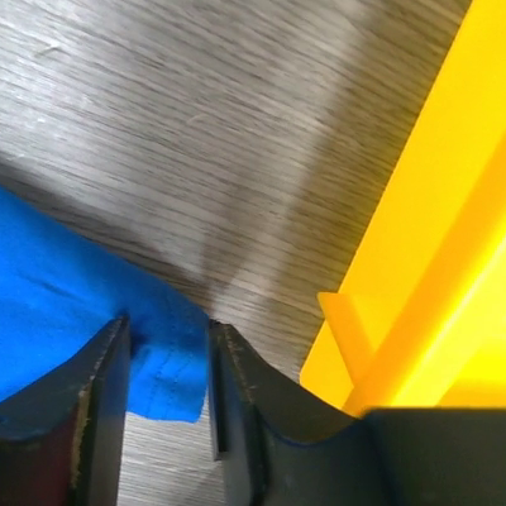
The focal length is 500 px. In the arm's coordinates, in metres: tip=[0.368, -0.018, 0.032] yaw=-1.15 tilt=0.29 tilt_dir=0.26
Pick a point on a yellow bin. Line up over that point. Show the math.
Yellow bin: at (482, 223)
Where the gripper would land: (170, 323)
Error right in the picture: about 0.052 m
Error up in the picture: about 0.059 m
Picture right, in the arm's axes = (cos(yaw), sin(yaw)) = (cos(-1.15), sin(-1.15)) = (0.408, -0.913)
Picture up, in the arm's axes = (-sin(yaw), cos(yaw)) = (0.913, 0.408)
Move = error right * picture right + error up * picture up = 0.052 * (0.408, -0.913) + 0.059 * (0.913, 0.408) = (0.075, -0.023) m
Goal = tip + move = (0.368, -0.018) + (0.075, -0.023) = (0.443, -0.041) m
Length of the move = sqrt(0.075^2 + (-0.023)^2) = 0.078 m
Lined up already (within 0.02 m)? 0.078 >= 0.02, so no
